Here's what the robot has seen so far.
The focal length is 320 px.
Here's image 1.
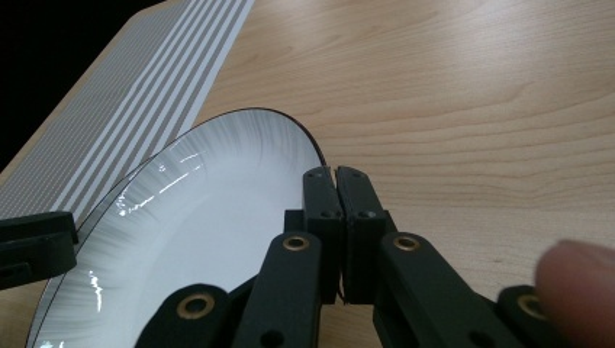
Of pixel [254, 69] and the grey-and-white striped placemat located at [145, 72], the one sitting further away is the grey-and-white striped placemat located at [145, 72].
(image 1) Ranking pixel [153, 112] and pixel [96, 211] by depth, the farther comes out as pixel [153, 112].
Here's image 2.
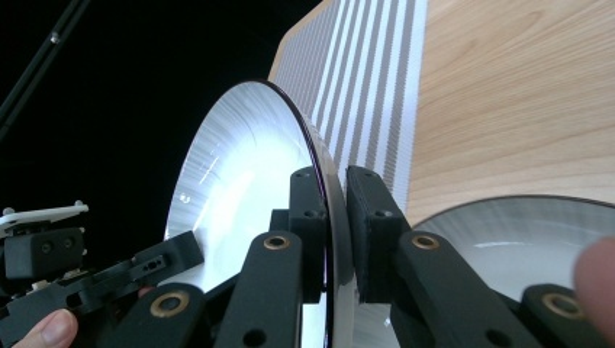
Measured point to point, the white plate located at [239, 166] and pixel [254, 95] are 1.8 in apart.
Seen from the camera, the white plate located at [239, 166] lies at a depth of 7.7 in.
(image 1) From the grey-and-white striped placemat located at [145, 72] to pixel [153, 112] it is 4.4 in.
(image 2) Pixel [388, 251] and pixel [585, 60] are 7.3 in apart.
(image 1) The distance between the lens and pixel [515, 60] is 7.9 in.
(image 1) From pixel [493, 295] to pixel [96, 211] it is 9.4 in.
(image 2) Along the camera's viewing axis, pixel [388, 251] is 3.0 in out.
